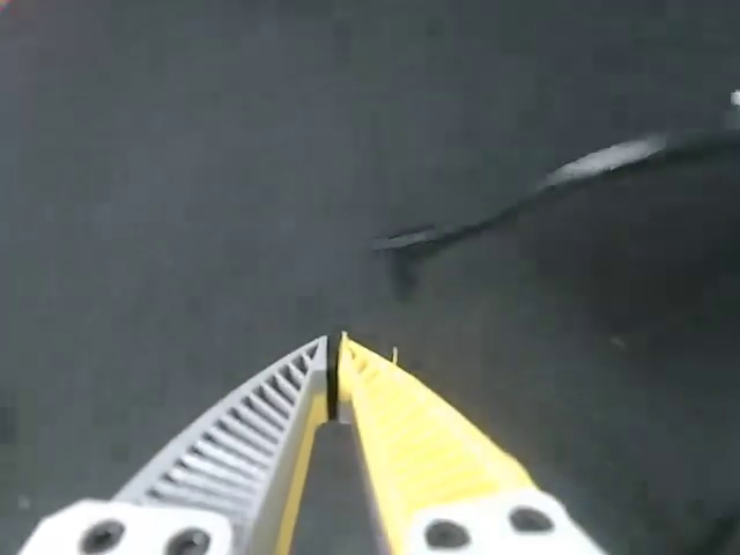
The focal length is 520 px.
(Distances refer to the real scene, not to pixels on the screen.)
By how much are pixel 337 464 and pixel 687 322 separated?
0.14 metres

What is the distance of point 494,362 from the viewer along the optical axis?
0.662ft

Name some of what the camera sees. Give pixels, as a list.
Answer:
- thin black cable [601,160]

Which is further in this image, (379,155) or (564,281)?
(379,155)

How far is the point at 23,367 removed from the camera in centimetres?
30.6

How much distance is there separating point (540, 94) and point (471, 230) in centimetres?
5.9

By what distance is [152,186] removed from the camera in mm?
285

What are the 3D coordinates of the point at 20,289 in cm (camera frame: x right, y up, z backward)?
(-20.2, -1.1, -31.6)

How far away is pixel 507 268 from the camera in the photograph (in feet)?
0.67

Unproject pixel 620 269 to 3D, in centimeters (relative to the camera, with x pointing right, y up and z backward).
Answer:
(9.4, 0.0, -18.8)

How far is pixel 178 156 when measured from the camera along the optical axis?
0.920 feet

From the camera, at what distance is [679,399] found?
177 millimetres

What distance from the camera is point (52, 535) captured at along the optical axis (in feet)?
0.23

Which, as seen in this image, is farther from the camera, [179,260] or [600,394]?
[179,260]

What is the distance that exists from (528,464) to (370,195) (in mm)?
124

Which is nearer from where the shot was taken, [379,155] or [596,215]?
[596,215]

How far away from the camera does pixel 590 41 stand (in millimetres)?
201

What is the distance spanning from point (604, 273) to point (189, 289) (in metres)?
0.19
